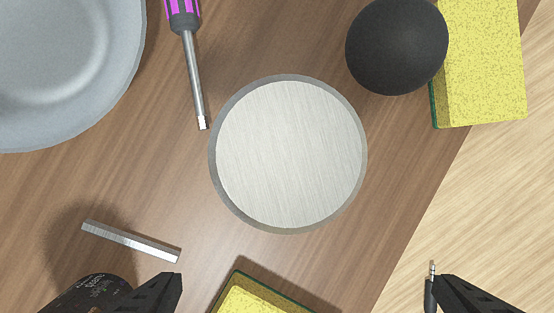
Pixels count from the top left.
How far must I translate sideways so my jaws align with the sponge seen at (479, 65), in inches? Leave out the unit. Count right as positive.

+5.4

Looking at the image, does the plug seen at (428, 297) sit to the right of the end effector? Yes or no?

Yes.

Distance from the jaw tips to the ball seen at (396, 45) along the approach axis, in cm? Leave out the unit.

12.5

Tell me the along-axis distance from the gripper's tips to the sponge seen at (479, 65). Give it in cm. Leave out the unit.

16.6

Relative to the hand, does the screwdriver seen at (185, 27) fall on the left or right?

left

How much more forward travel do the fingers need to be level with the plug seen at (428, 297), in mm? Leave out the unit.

138

